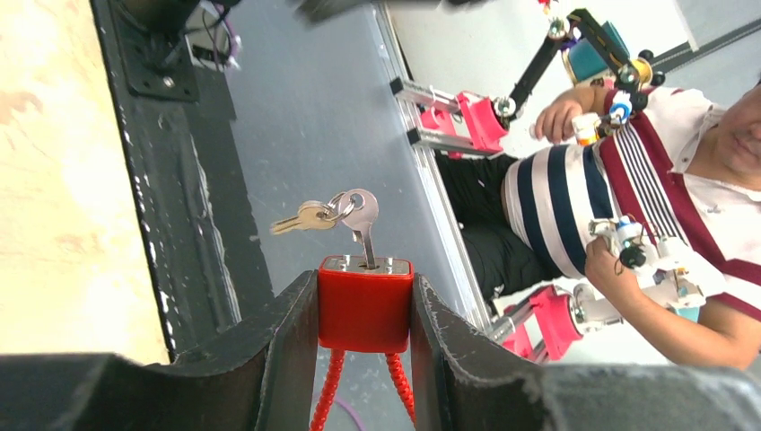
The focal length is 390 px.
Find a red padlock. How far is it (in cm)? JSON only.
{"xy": [381, 313], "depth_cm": 9.9}
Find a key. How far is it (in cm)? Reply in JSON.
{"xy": [357, 220], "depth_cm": 13.7}
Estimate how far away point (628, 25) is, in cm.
194.5
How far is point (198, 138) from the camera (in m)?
0.412
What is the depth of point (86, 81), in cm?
35.1
